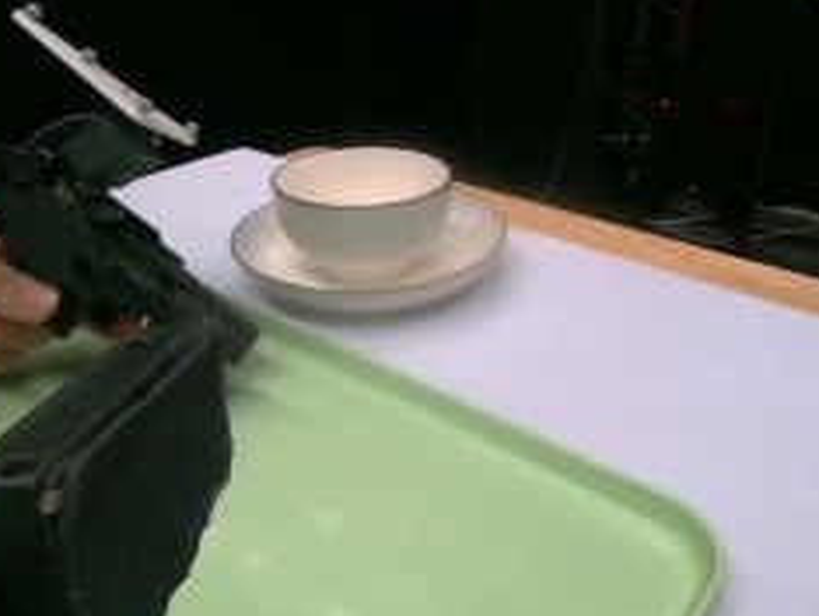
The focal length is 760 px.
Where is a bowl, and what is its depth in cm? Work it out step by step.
Location: (372, 236)
Opposite edges: (278, 215), (446, 215)
Size in pixels = 446 − 278 = 168 px
Actual size ≈ 10.0 cm
Depth = focal length × actual size / size in pixels = 760 × 10.0 / 168 = 45.2 cm
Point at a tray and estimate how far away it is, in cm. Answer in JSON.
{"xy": [449, 589], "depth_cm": 28.2}
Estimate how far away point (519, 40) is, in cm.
197.6
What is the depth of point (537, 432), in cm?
37.0
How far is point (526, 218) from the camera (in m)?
0.66
